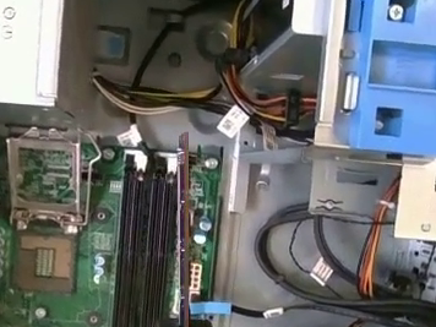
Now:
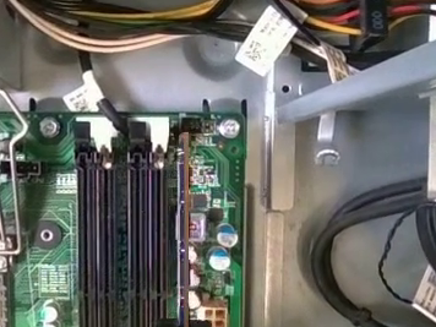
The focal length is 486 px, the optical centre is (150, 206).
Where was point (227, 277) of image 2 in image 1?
[203, 248]
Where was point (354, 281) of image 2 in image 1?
[278, 257]
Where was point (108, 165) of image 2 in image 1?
[141, 179]
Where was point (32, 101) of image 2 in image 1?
[98, 137]
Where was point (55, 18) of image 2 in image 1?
[119, 94]
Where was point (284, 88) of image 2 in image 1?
[245, 142]
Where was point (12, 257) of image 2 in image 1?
[81, 227]
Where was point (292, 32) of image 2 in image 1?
[247, 118]
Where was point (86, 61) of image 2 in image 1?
[133, 118]
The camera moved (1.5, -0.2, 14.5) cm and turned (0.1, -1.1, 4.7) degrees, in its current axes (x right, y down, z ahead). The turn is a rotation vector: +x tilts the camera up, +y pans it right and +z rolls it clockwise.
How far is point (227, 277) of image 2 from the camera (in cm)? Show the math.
In image 1: (203, 248)
Lens distortion: small
With the camera's turn undone = (203, 248) rotated by (-0.1, 1.1, -4.7) degrees = (216, 244)
Disparity in y = 244 - 277 = -33 px
Pixels from centre = 244 - 206 = 38 px
Depth = (focal length * move down - pixels from centre * move ahead) / disparity = (486 * (-0.2) - 38 * 14.5) / (-33) = (-97.2 - 551) / (-33) = -648.2 / (-33) = 19.6 cm
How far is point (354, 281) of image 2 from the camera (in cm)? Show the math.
In image 1: (278, 257)
Lens distortion: small
With the camera's turn undone = (278, 257) rotated by (-0.1, 1.1, -4.7) degrees = (292, 247)
Disparity in x = 292 - 354 = -62 px
Pixels from centre = 292 - 150 = 142 px
Depth = (focal length * move right - pixels from centre * move ahead) / disparity = (486 * 1.5 - 142 * 14.5) / (-62) = (729 - 2059) / (-62) = -1330 / (-62) = 21.5 cm
